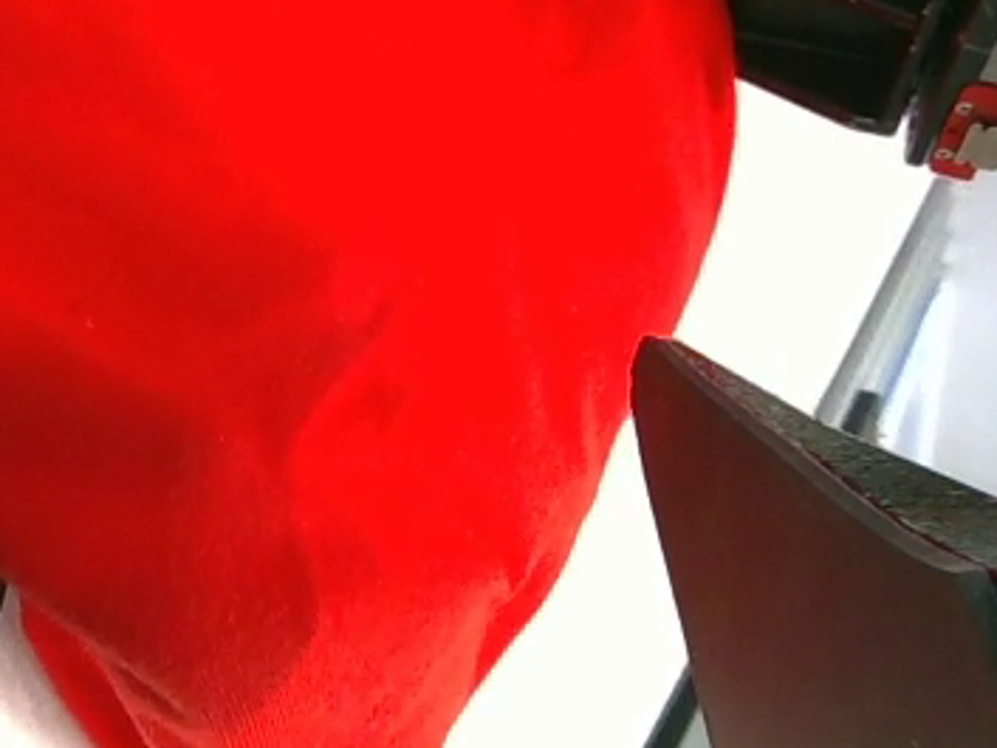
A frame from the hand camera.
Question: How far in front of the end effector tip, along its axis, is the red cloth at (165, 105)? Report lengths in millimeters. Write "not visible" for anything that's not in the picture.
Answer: about 9 mm

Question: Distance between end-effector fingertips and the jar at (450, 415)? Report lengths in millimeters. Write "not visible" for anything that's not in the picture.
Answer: not visible

